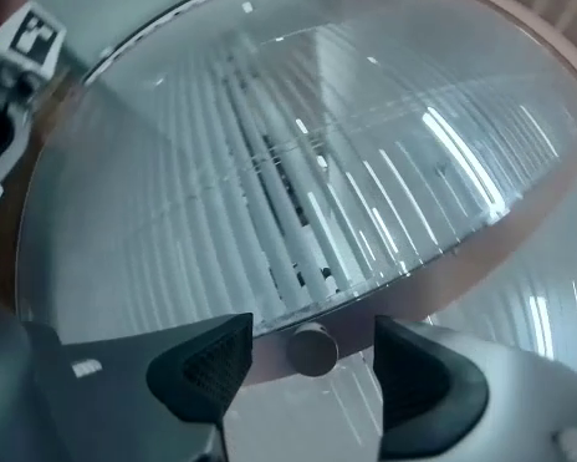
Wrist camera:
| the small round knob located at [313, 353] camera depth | 0.100 metres |
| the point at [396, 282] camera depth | 0.111 metres |
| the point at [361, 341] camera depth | 0.105 metres |
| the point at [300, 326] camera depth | 0.116 metres |
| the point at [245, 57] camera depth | 0.244 metres |
